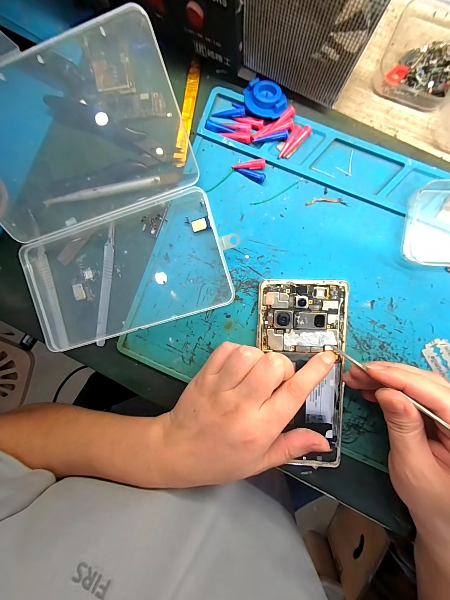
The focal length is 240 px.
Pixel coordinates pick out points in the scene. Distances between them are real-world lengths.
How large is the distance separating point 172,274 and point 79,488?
206 millimetres

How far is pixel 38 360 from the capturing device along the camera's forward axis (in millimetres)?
1029

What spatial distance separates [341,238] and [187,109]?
172 mm

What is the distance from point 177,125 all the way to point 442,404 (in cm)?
28.5

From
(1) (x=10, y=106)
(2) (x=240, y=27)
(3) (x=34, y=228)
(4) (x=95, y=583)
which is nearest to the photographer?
(4) (x=95, y=583)

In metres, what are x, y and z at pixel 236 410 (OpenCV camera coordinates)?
(0.008, 0.083, 0.181)

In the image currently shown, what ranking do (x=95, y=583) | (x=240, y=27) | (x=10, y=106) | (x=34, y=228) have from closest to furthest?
1. (x=95, y=583)
2. (x=240, y=27)
3. (x=10, y=106)
4. (x=34, y=228)

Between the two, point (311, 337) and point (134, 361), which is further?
point (134, 361)

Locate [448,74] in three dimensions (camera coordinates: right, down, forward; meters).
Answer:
(0.164, -0.165, 0.178)

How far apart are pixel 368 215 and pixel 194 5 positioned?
18.7 cm

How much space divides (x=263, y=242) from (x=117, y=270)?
0.133 m

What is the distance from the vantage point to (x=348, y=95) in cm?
19.9

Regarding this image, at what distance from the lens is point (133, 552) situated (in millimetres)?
163

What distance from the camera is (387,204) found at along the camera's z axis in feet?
0.642

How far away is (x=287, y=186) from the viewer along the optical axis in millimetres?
205

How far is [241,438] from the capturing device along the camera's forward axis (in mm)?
176

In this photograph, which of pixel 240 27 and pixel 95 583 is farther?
pixel 240 27

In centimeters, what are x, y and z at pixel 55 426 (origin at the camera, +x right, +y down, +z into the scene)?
(-16.6, 12.4, 23.8)

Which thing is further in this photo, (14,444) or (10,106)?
(14,444)

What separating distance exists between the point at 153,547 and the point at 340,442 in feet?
0.545

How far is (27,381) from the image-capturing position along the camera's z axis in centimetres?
102.3

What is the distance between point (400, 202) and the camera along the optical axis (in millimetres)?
194

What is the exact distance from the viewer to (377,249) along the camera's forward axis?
0.670 feet
